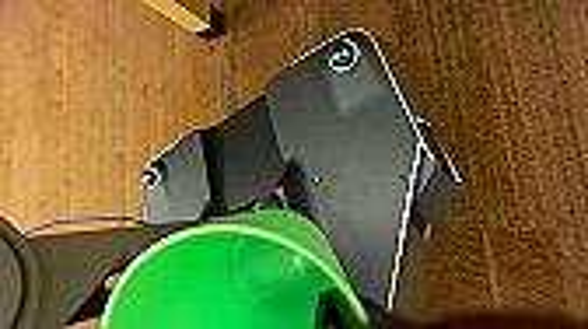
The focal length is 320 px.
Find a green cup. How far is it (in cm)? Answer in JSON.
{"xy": [243, 271], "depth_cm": 17.7}
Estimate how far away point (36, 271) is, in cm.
23.1
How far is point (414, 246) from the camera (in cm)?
47.4
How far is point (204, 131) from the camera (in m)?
0.724
